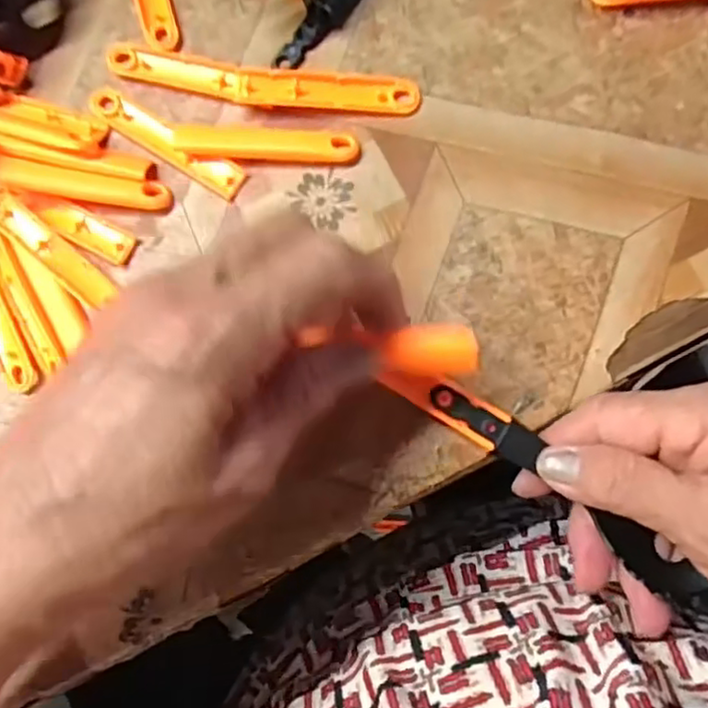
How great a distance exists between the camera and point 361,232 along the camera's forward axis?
10.86 inches

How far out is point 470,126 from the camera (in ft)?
0.914

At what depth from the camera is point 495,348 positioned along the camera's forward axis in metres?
0.265

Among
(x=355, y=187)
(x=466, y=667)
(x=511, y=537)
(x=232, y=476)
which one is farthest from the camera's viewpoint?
(x=511, y=537)

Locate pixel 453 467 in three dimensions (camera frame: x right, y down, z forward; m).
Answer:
(0.038, 0.044, 0.259)

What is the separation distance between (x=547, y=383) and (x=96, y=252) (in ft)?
0.627

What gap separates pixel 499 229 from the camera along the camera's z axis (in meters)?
0.272

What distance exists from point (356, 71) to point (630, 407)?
0.579 ft

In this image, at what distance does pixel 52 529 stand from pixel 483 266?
0.182 m

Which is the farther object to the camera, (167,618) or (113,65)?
(113,65)

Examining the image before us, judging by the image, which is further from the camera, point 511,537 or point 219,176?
point 511,537

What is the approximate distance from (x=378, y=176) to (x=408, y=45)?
60 millimetres

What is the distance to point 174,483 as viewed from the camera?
0.172 meters

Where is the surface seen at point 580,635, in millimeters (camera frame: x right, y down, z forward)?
(87, 108, 258)

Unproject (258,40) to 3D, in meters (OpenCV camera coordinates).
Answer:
(-0.041, -0.136, 0.292)

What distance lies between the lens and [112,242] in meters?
0.281

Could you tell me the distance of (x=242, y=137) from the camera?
11.20 inches

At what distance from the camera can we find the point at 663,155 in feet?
0.886

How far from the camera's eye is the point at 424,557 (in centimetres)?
34.6

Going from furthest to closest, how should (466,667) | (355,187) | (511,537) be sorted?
(511,537), (355,187), (466,667)

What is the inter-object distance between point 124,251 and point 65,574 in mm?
152

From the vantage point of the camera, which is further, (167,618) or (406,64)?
(406,64)

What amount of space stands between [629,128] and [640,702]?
8.27 inches
